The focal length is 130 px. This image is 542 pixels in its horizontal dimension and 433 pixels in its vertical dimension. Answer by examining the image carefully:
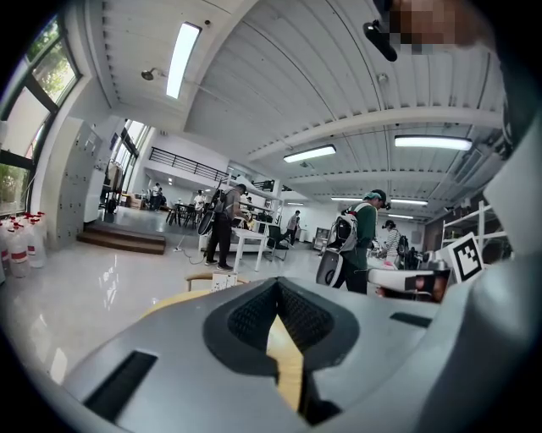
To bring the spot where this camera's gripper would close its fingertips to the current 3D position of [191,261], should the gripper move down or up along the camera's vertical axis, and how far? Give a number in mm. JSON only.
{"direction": "down", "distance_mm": 840}

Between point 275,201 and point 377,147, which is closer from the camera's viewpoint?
point 377,147

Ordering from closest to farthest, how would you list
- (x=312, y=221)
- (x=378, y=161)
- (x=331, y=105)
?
(x=331, y=105)
(x=378, y=161)
(x=312, y=221)

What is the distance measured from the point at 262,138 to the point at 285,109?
1041mm

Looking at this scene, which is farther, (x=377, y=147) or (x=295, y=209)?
(x=295, y=209)

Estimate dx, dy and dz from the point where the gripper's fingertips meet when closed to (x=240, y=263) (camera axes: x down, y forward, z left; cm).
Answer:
(103.1, 262.0, 74.2)

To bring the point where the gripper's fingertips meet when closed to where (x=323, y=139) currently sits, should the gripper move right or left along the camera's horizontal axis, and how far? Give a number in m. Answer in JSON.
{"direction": "right", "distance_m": 1.013}

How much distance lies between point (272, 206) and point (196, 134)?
316.1 cm

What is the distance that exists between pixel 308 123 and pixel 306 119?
114 mm

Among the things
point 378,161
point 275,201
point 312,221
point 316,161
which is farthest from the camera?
point 312,221

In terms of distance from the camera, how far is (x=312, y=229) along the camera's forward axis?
4991 millimetres

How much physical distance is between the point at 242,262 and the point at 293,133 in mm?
3034

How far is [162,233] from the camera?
2.526 meters

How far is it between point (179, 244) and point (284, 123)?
140.72 inches

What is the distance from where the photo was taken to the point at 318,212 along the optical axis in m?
4.925

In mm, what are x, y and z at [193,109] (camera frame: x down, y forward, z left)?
(-2128, 1859, 1598)

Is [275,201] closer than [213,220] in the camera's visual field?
No

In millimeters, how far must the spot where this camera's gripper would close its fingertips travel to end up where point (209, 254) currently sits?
2554

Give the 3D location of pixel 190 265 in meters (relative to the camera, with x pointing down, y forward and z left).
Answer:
(0.908, 2.008, 1.505)

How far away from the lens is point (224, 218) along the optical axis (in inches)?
82.04

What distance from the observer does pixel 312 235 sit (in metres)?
4.966

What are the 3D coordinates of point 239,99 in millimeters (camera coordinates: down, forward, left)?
(-1926, 1637, 565)

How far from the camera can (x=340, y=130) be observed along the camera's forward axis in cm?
172.7

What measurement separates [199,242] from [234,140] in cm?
273.7

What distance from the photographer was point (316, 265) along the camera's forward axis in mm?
3596

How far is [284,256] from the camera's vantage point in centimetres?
396.2

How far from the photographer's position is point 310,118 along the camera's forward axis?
1.844m
